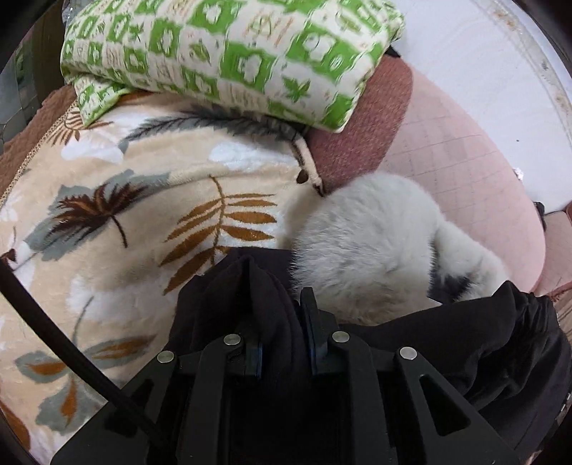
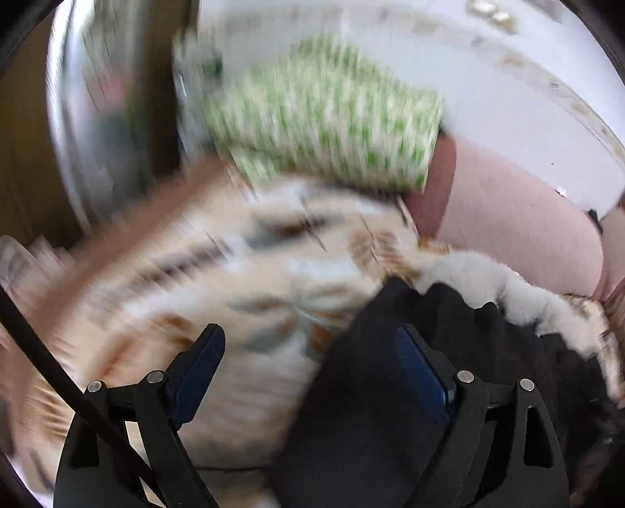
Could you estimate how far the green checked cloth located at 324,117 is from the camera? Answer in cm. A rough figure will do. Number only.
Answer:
39
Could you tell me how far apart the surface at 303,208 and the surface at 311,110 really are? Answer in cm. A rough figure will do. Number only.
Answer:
19
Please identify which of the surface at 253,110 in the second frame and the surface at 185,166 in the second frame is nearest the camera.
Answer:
surface at 253,110 in the second frame
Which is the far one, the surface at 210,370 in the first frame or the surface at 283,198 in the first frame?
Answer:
surface at 283,198 in the first frame
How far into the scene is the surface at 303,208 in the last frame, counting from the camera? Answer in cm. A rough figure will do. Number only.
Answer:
44
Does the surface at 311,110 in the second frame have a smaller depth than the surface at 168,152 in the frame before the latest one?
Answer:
Nope
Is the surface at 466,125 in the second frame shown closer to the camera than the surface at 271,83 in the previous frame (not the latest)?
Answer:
Nope
